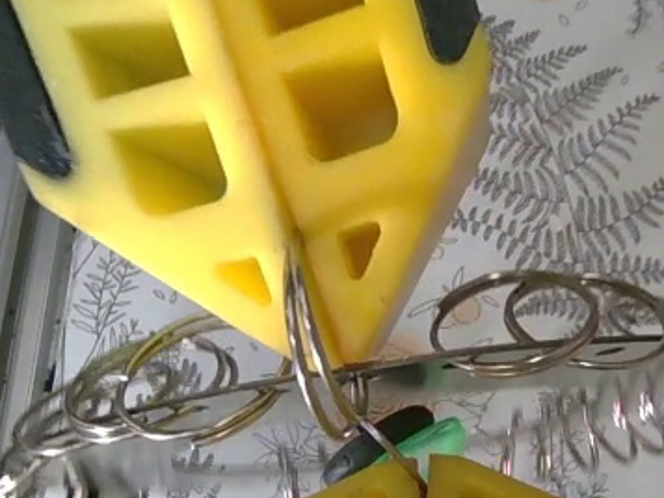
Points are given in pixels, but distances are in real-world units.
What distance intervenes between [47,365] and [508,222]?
0.177 meters

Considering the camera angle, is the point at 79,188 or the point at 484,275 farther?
the point at 484,275

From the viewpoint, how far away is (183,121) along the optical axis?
0.077 meters

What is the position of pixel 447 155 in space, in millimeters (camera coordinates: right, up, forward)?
(12, 10, 75)

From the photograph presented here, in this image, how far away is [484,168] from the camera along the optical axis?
0.921 ft

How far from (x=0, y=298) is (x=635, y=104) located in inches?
10.15

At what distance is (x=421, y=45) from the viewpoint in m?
0.072

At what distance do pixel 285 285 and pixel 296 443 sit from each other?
0.587ft

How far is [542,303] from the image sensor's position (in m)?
0.257

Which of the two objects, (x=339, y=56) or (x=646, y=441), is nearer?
(x=339, y=56)

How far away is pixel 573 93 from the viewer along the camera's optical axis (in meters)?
0.290

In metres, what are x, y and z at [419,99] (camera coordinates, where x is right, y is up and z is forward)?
(0.009, 0.015, 0.074)

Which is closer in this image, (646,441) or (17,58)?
(17,58)

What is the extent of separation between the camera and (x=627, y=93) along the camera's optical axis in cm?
28.7

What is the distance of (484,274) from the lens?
0.263 metres

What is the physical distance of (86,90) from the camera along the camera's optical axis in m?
0.078

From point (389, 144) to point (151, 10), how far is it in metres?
0.027

